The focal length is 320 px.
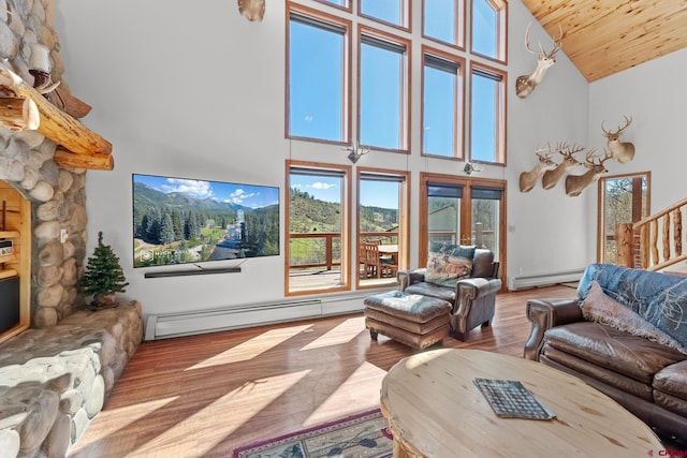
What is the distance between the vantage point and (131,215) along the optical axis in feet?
10.9

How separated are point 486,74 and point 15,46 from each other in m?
6.26

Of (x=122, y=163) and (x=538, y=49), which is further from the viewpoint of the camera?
(x=538, y=49)

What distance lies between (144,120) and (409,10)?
13.6 ft

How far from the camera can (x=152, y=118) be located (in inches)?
137

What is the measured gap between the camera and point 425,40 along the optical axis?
509cm

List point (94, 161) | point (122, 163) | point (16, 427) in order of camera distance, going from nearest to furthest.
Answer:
point (16, 427)
point (94, 161)
point (122, 163)

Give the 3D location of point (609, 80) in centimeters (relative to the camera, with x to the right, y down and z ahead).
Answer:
(542, -302, 646)

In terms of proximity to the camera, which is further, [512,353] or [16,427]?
[512,353]

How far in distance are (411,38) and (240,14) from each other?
2.59m

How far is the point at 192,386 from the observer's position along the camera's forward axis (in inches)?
97.6

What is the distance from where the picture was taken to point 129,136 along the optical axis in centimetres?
338

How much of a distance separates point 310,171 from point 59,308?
2.97 m

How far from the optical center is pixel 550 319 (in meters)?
2.52

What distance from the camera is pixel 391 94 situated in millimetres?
4953

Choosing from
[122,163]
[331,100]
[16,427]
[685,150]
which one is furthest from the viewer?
[685,150]

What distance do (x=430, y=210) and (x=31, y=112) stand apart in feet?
15.6

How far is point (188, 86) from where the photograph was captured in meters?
3.63

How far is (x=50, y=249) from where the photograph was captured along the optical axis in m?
2.58

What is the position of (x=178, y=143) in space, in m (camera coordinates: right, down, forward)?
(-1.87, -0.97, 3.59)

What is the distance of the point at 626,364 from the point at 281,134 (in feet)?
12.9

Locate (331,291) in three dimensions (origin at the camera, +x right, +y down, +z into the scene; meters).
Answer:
(-0.17, 0.88, 4.45)

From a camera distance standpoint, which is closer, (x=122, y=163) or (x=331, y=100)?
(x=122, y=163)
